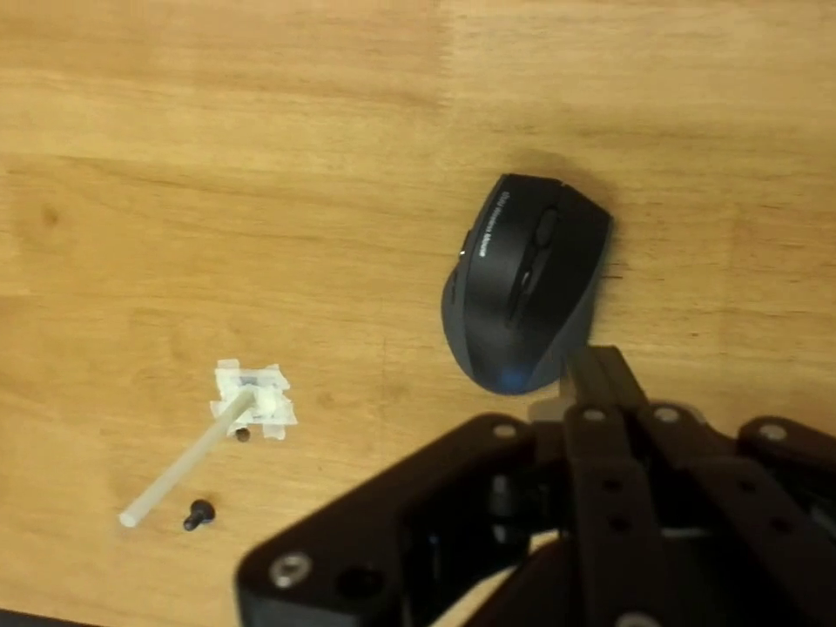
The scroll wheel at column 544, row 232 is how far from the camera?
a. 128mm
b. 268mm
b. 268mm
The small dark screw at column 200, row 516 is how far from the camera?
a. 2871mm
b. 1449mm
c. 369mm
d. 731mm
c. 369mm
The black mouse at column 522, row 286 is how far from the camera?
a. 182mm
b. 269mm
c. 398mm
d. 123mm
b. 269mm
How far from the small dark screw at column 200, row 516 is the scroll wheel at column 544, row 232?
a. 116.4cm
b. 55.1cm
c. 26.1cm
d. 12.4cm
c. 26.1cm
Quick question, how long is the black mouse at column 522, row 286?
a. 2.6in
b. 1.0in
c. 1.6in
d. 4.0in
d. 4.0in
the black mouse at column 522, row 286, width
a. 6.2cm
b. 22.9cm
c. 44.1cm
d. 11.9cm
a. 6.2cm
